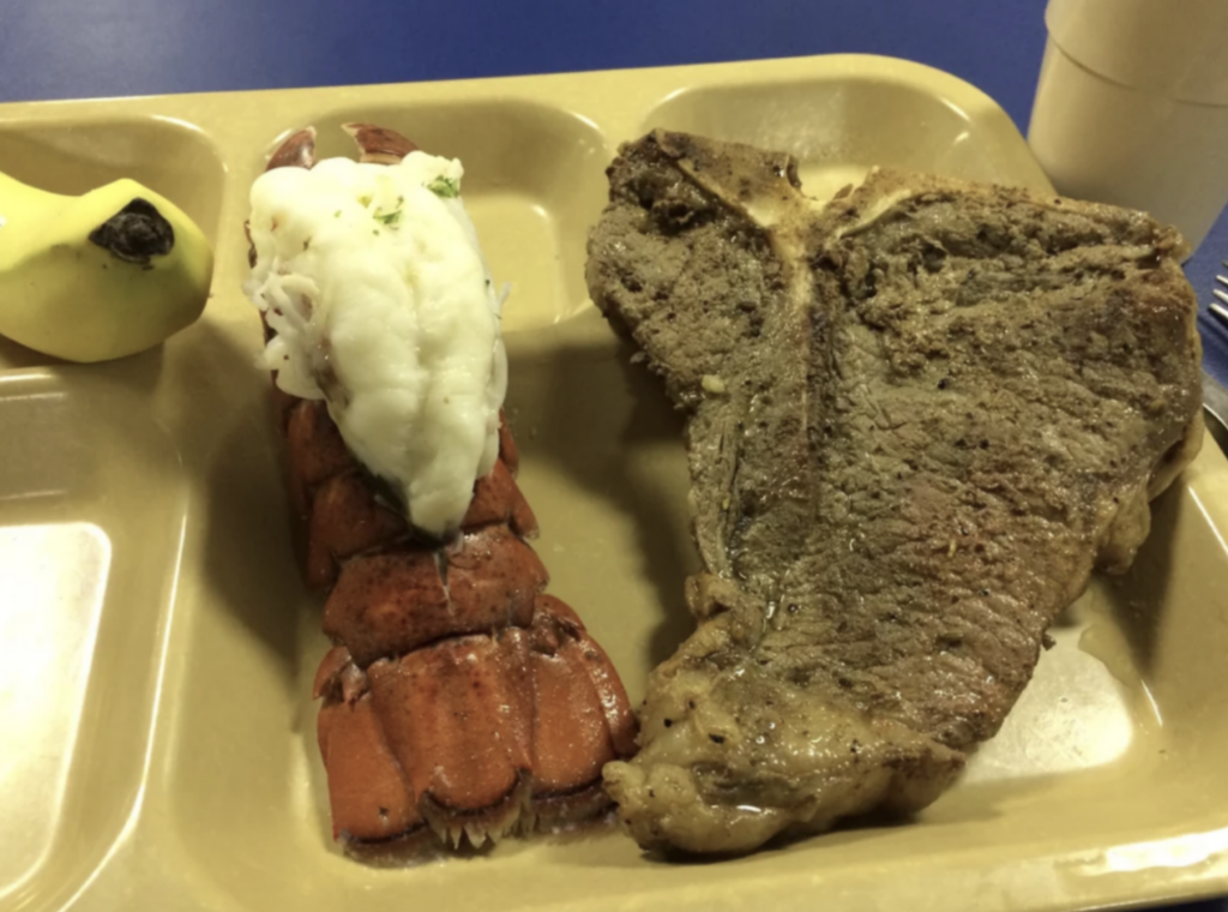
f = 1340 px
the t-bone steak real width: 12.5 cm
